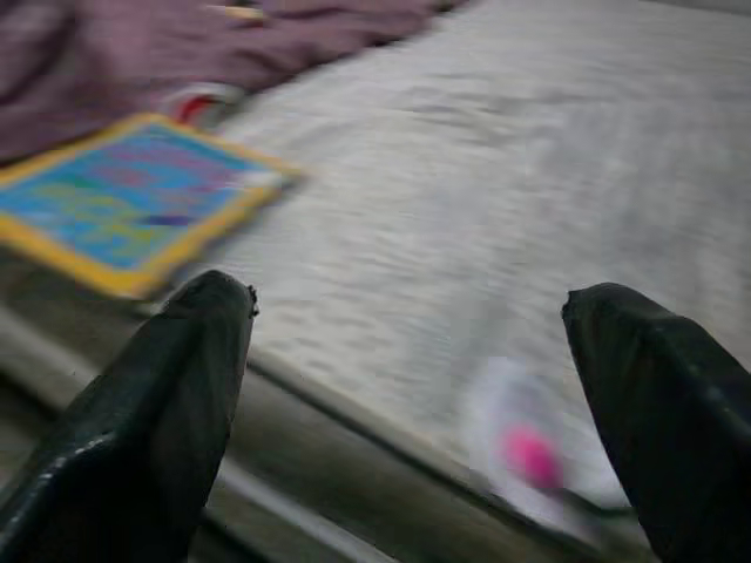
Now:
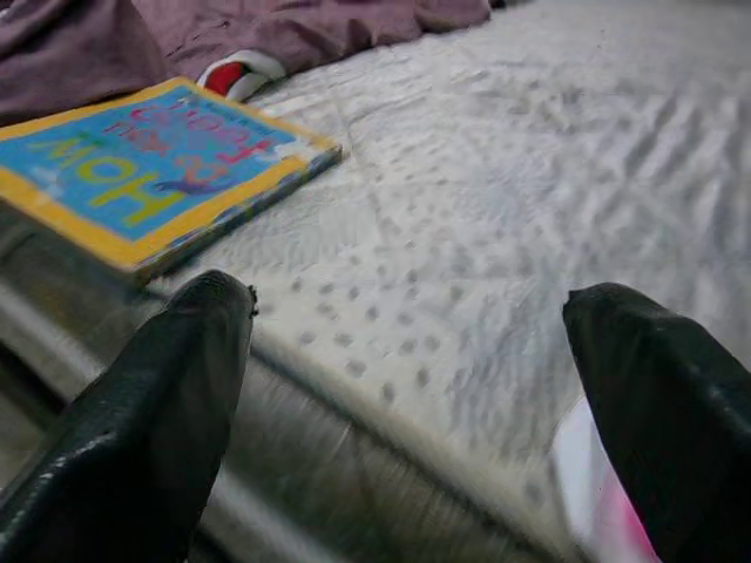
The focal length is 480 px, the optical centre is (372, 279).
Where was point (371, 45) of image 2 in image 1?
[323, 60]
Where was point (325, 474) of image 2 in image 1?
[298, 452]
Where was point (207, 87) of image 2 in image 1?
[175, 120]
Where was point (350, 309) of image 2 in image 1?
[312, 318]
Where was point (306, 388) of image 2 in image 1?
[279, 386]
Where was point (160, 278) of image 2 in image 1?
[148, 302]
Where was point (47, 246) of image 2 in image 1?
[48, 280]
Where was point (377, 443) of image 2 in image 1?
[337, 425]
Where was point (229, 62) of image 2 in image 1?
[194, 94]
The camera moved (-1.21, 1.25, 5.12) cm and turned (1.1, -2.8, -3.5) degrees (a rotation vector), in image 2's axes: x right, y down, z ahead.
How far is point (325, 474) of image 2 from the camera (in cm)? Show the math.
Same point in image 1: (298, 452)
Lens distortion: small
Without the rotation = (298, 452) rotated by (-1.1, 2.8, 3.5) degrees = (311, 457)
Disparity in y = 457 − 474 = -17 px
Pixels from centre = 457 − 279 = 178 px
Depth = (focal length × move down − pixels from centre × move ahead) ÷ disparity = (480 × 1.25 − 178 × 5.12) ÷ (-17) = (600 − 911.36) ÷ (-17) = -311.36 ÷ (-17) = 18.3 cm
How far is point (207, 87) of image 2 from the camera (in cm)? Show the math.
Same point in image 1: (175, 120)
Lens distortion: small
Without the rotation = (175, 120) rotated by (-1.1, 2.8, 3.5) degrees = (212, 122)
Disparity in y = 122 − 87 = 35 px
Pixels from centre = 122 − 279 = -157 px
Depth = (focal length × move down − pixels from centre × move ahead) ÷ disparity = (480 × 1.25 − (-157) × 5.12) ÷ 35 = (600 − (-803.84)) ÷ 35 = 1403.84 ÷ 35 = 40.1 cm
